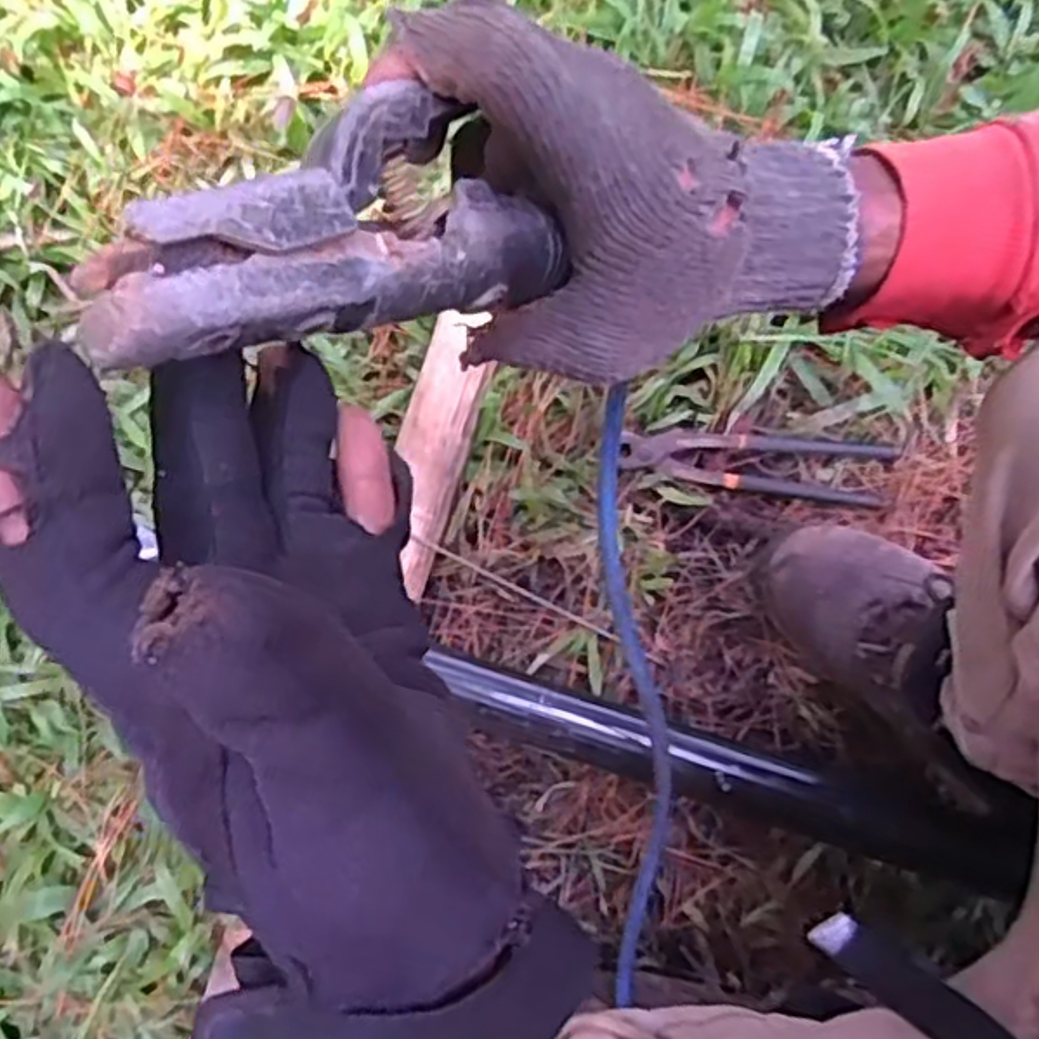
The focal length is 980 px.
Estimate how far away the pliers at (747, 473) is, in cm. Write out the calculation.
Opposite edges: (625, 430), (893, 465)
Real span parallel to the image plane: about 21.4 cm
Span in the image = sqrt((893 - 625)^2 + (465 - 430)^2) = 270 px
Distance from the camera = focal length * real span / span in the image = 980 * 21.4 / 270 = 77.7 cm
